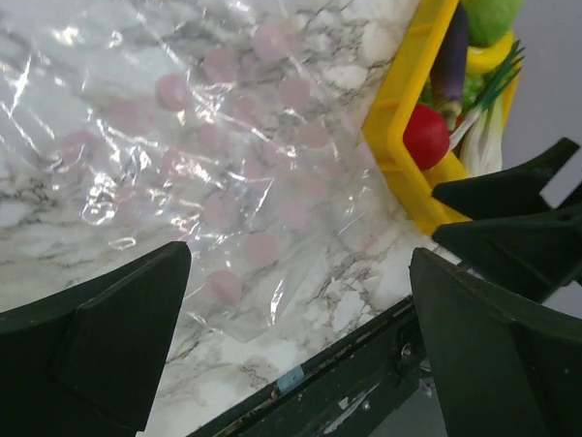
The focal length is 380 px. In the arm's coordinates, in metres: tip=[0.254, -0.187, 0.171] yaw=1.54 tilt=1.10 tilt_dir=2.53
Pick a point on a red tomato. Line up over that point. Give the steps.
Red tomato: at (427, 136)
Spot straight below the gripper: (135, 231)
Error right in the picture ≈ 0.271 m
Error up in the picture ≈ 0.085 m
Picture right, in the arm's axes = (cos(yaw), sin(yaw)) = (cos(1.54), sin(1.54)) = (0.031, 1.000)
Picture up, in the arm's axes = (-sin(yaw), cos(yaw)) = (-1.000, 0.031)
Move = error right × picture right + error up × picture up = 0.271 × (0.031, 1.000) + 0.085 × (-1.000, 0.031) = (-0.077, 0.274) m
Target = tip + move = (0.254, -0.187) + (-0.077, 0.274) = (0.177, 0.087) m
Length of the move = √((-0.077)² + 0.274²) = 0.285 m
Lined up already (within 0.02 m)? 0.285 ≥ 0.02, so no
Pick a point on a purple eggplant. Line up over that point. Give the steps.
Purple eggplant: at (450, 63)
Spot straight below the gripper: (135, 231)
Error right in the picture ≈ 0.342 m
Error up in the picture ≈ 0.180 m
Picture right, in the arm's axes = (cos(yaw), sin(yaw)) = (cos(1.54), sin(1.54)) = (0.031, 1.000)
Picture up, in the arm's axes = (-sin(yaw), cos(yaw)) = (-1.000, 0.031)
Move = error right × picture right + error up × picture up = 0.342 × (0.031, 1.000) + 0.180 × (-1.000, 0.031) = (-0.169, 0.348) m
Target = tip + move = (0.254, -0.187) + (-0.169, 0.348) = (0.085, 0.161) m
Length of the move = √((-0.169)² + 0.348²) = 0.387 m
Lined up already (within 0.02 m)? 0.387 ≥ 0.02, so no
